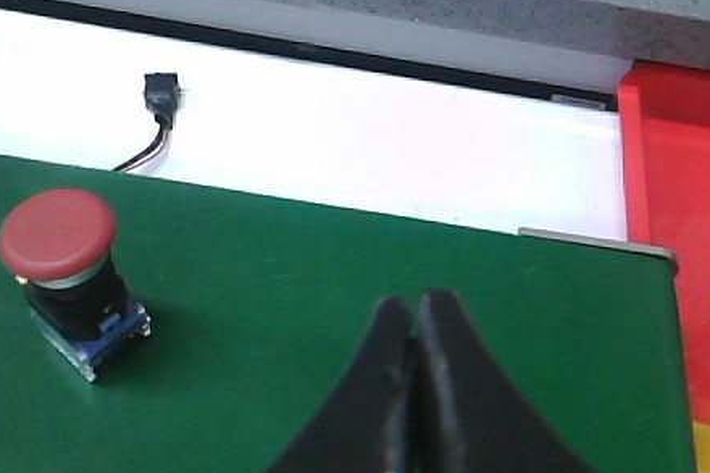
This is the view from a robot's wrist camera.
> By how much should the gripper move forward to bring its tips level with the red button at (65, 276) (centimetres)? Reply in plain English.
Looking down the gripper's axis, the fingertips are behind the red button at (65, 276) by 13.8 cm.
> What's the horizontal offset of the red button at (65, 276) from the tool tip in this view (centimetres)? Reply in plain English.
The lateral shift required before the jaws line up with the red button at (65, 276) is 12.1 cm left.
